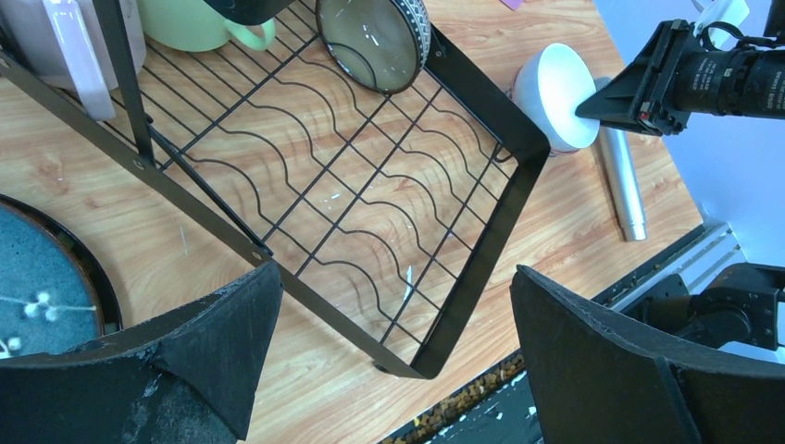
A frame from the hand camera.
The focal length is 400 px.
**Question:** In a selfie-style mirrored version of this photo, is the speckled plate at (58,301) on the right side?
**Answer:** yes

**Question:** If a curtain were drawn across the photo starting from the right edge, would the speckled plate at (58,301) be hidden before the centre is?
**Answer:** no

